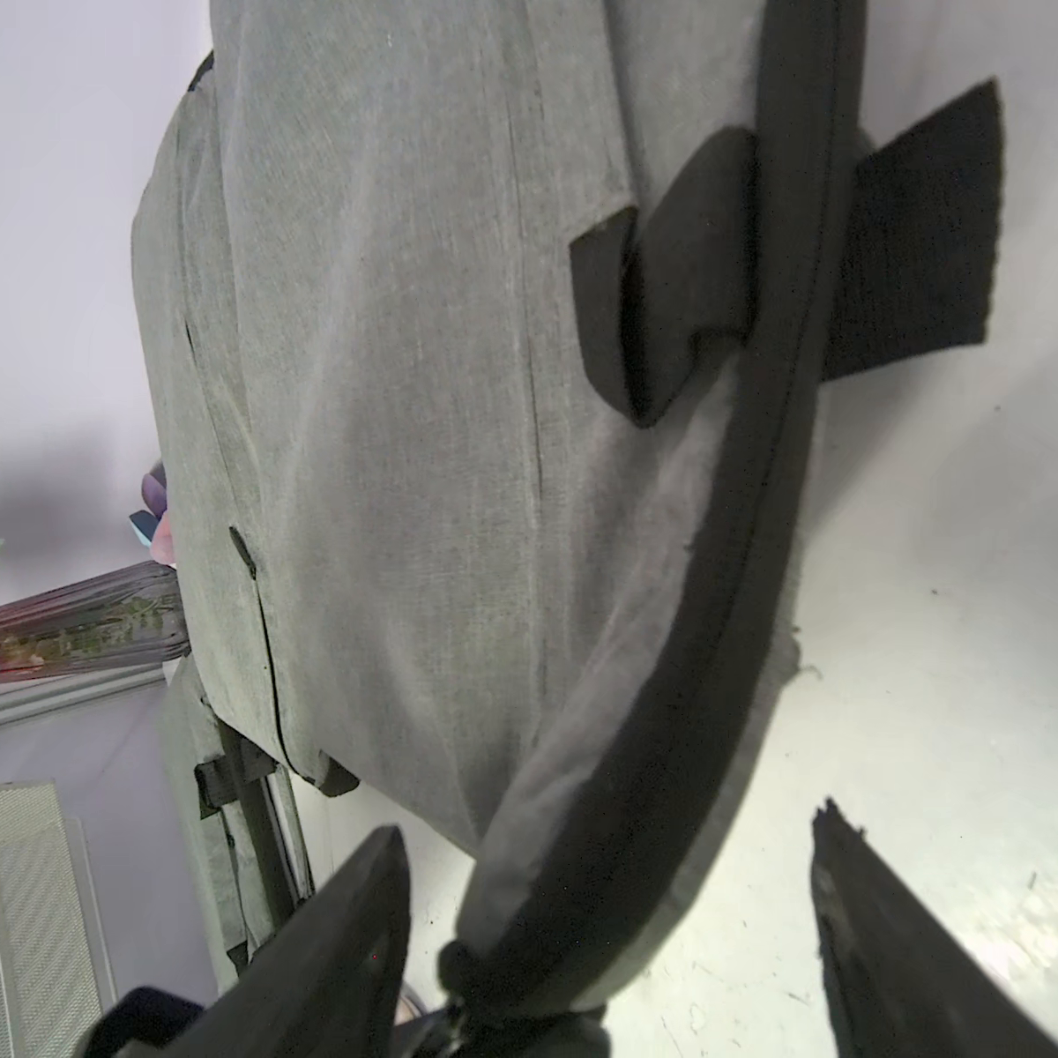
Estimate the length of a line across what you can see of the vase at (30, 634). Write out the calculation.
Actual size: about 7.4 cm
Edges: (21, 599), (41, 678)
Size in the image = sqrt((41 - 21)^2 + (678 - 599)^2) = 81 px
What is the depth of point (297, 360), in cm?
25.1
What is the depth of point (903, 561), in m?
0.137
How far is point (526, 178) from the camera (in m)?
0.140
